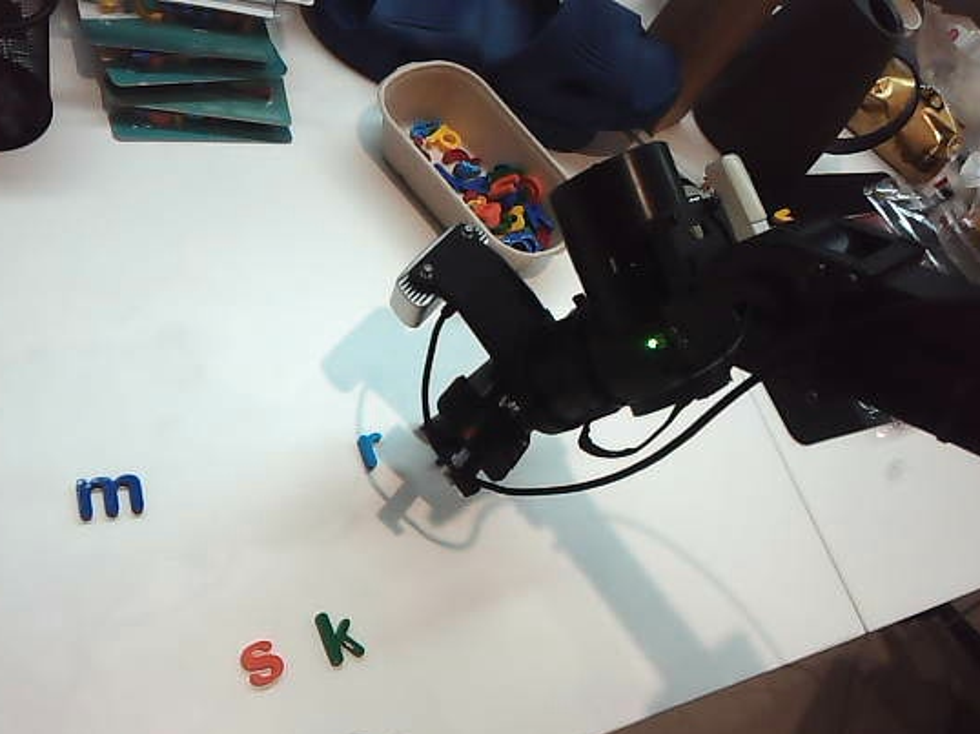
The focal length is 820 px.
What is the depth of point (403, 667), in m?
0.494
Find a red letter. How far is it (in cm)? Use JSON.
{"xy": [261, 663], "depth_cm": 46.3}
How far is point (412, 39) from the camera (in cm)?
67.1
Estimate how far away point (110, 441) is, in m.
0.484
